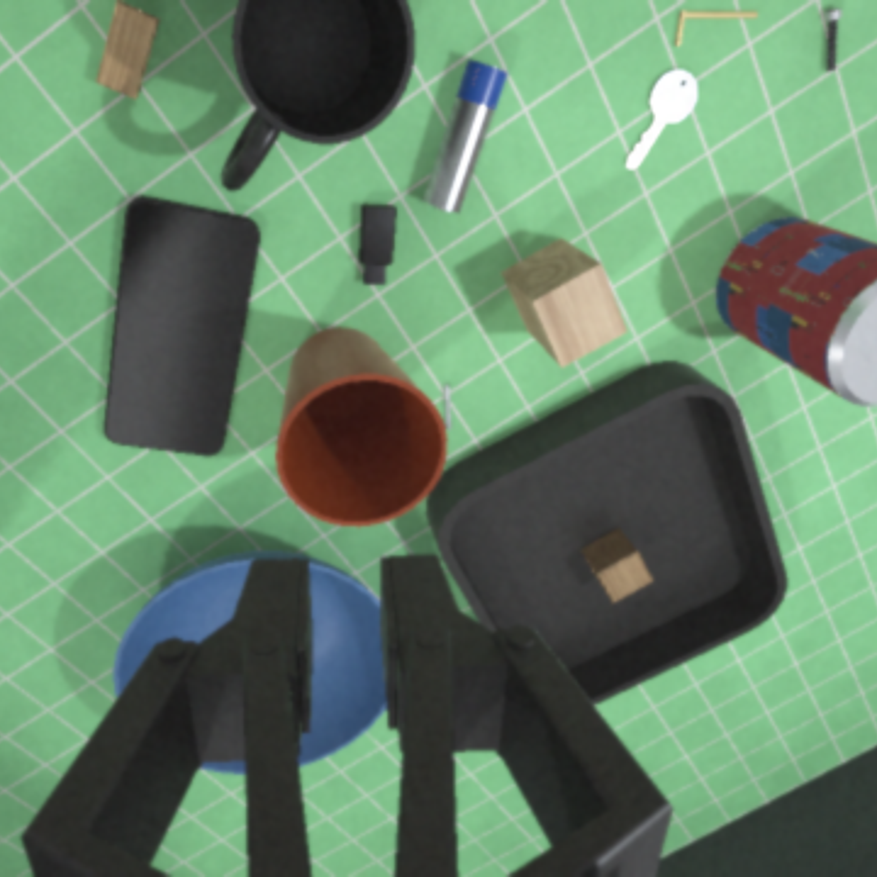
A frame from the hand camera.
1. Is the battery at (464,135) less than 0.16 meters from the gripper's fingertips? Write 1 for yes and 0 for no.
0
2. Is the mug at (317,71) less than 0.1 meters from the gripper's fingertips? Write 1 for yes and 0 for no.
0
3. Is the key at (666,108) less than 0.2 meters from the gripper's fingertips? Write 1 for yes and 0 for no.
0
4. Is the cup at (356,432) less than 0.5 meters from the gripper's fingertips? Write 1 for yes and 0 for no.
1
5. Is point (317,539) less than 0.5 meters from the gripper's fingertips? Write 1 for yes and 0 for no.
1
6. Is the USB stick at (376,242) less than 0.67 meters from the gripper's fingertips? Write 1 for yes and 0 for no.
1
7. How far off are the gripper fingertips from the phone at (179,325)? Report lengths in m.
0.296 meters
